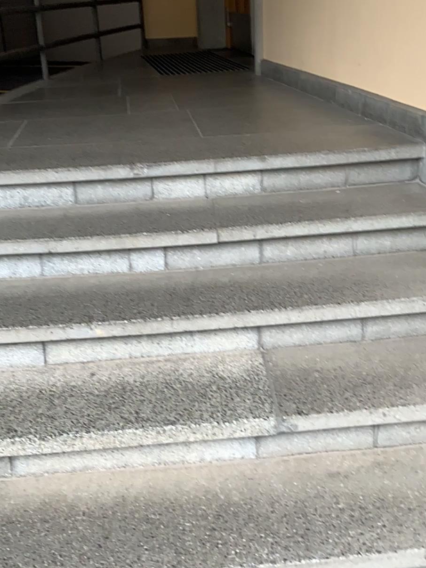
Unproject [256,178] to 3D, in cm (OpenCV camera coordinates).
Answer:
(15, -37, 258)

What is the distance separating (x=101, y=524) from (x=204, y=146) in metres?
1.46

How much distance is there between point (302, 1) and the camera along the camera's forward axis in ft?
13.1

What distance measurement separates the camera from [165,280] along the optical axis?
7.55 feet

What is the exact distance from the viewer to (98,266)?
2.37 metres

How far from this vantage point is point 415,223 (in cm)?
235

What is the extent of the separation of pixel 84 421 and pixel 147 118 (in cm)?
168

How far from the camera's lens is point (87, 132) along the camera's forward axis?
9.94 feet

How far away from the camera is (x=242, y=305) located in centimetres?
217

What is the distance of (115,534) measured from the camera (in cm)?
168

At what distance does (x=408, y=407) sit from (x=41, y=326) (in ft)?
3.32

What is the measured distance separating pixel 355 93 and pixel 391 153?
2.70 ft

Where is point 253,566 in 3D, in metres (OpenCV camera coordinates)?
(0.09, 0.60, 1.60)

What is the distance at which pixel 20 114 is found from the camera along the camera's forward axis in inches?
138

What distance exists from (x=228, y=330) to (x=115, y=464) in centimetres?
50

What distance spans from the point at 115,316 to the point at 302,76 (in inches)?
96.1

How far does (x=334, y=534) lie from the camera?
164 cm

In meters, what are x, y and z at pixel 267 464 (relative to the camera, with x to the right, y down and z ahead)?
(0.14, 0.45, 1.88)
